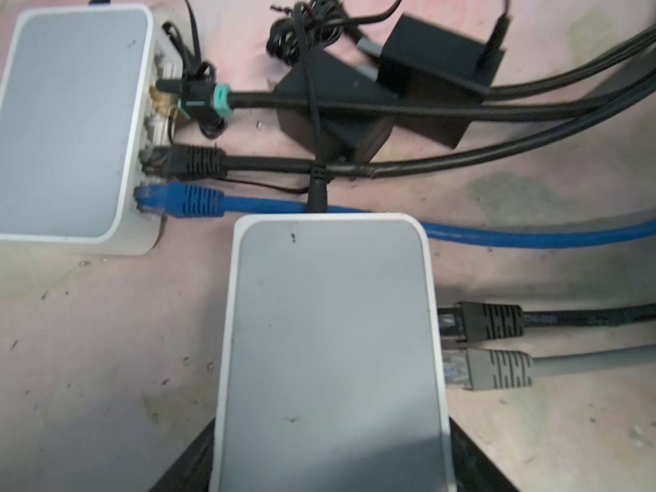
- camera depth of the spot at (395,169): 13 cm
- line length the spot at (599,89) to the spot at (35,285): 30 cm
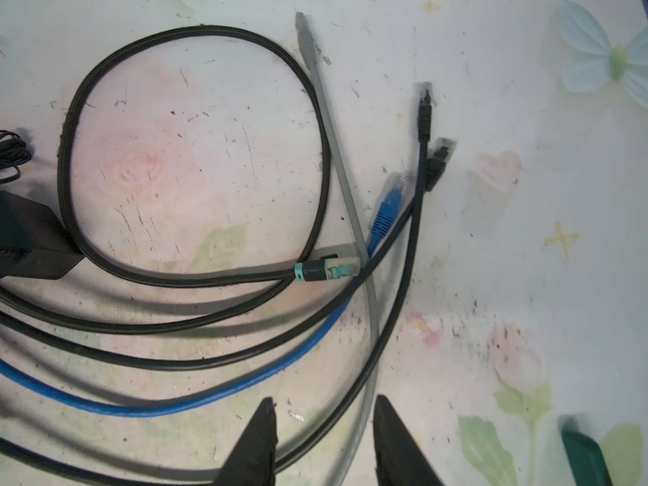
- camera depth of the spot at (604,208): 21 cm
- line length the spot at (207,393) to the spot at (154,109): 21 cm
